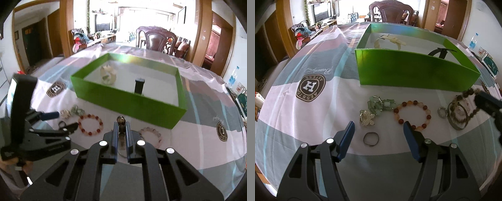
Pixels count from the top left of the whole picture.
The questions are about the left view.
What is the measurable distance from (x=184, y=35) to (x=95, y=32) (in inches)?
137.37

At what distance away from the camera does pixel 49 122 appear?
192 mm

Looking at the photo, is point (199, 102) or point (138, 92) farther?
point (199, 102)

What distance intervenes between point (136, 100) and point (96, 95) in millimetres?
96

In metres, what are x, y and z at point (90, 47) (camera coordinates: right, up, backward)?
(-0.271, 0.447, -0.684)

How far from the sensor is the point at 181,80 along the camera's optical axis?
0.724 feet

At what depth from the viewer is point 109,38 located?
3702 mm

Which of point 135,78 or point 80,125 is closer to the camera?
point 80,125

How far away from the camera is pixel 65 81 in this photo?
32.5 centimetres

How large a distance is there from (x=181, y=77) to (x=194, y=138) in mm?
300

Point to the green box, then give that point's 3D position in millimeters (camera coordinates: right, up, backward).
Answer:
(128, 102), at (12, -3, -189)

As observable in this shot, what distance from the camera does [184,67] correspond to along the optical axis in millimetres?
477

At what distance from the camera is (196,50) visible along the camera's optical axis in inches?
54.10

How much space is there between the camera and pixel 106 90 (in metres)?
0.19

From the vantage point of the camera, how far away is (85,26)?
262.4 cm

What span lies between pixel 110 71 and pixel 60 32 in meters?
3.47

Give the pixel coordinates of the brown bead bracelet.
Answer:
[121,120]

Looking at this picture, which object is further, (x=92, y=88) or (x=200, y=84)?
(x=200, y=84)

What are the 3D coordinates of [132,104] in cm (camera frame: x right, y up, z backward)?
(2.1, -0.8, -18.8)
